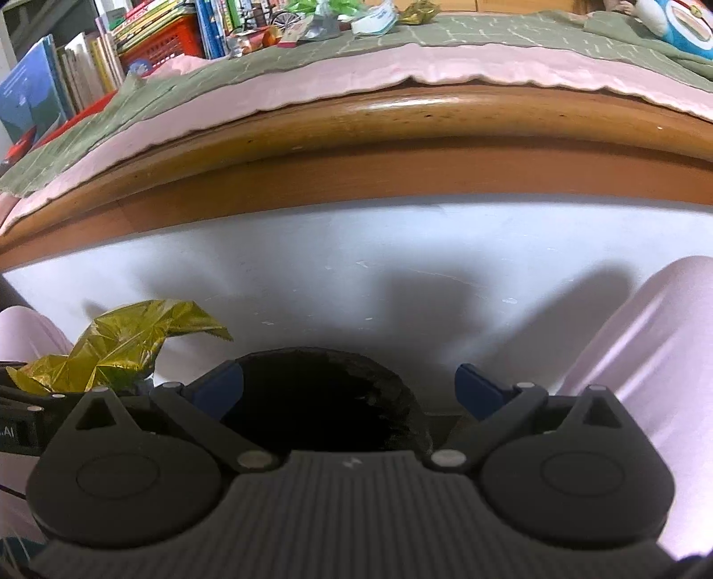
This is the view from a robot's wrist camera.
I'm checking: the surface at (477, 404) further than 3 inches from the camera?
Yes.
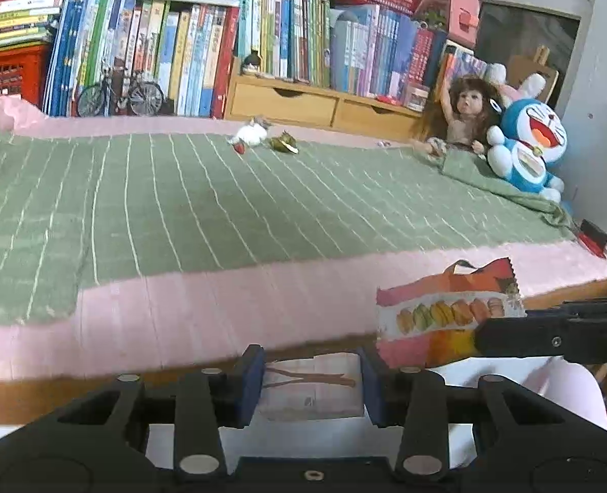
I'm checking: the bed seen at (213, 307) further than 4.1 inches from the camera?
Yes.
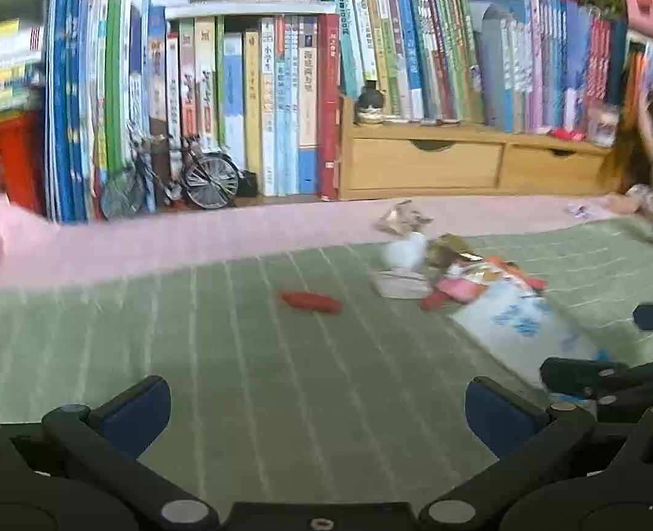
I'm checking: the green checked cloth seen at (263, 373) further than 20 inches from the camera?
No.
